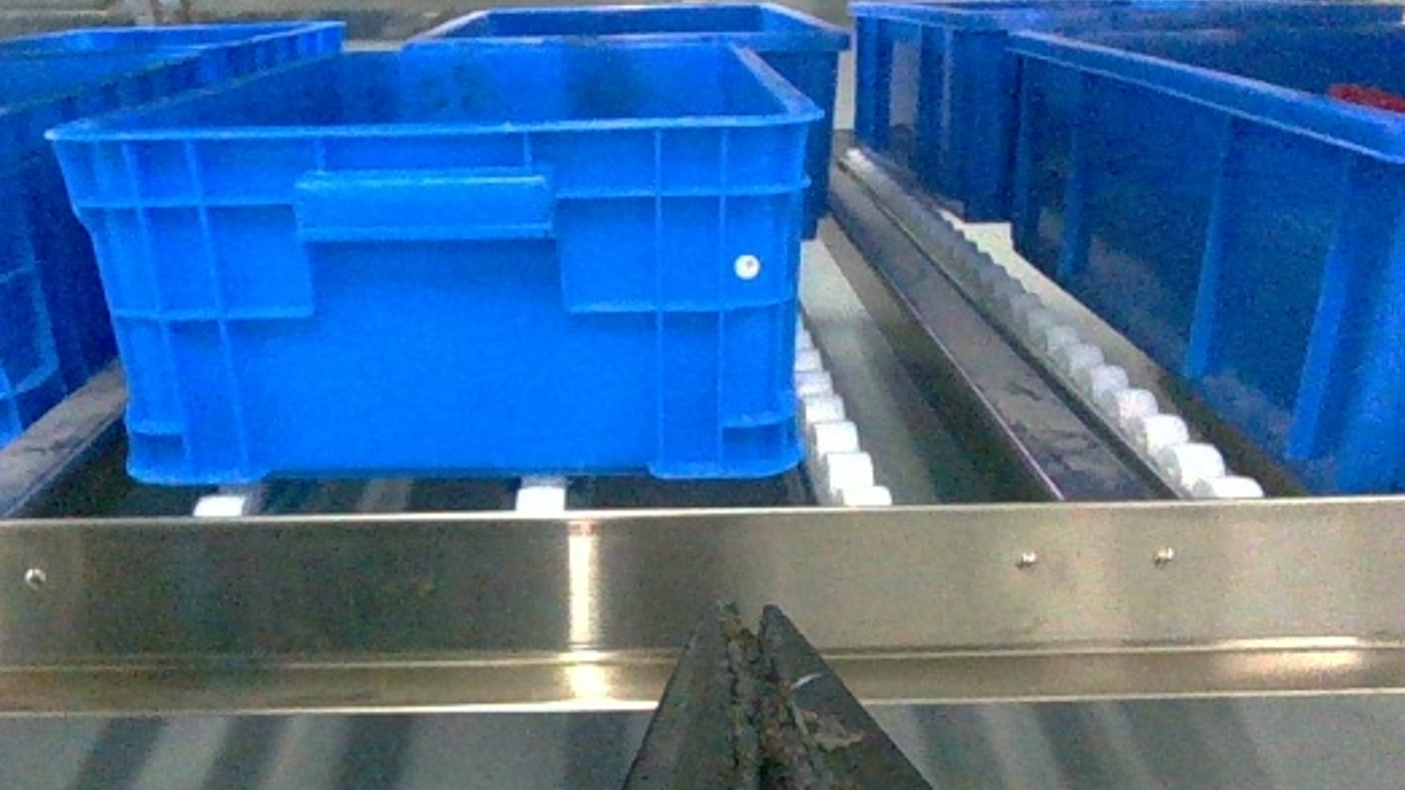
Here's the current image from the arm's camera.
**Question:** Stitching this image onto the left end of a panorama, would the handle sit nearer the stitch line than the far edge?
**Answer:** no

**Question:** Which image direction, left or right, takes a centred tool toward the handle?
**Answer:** left

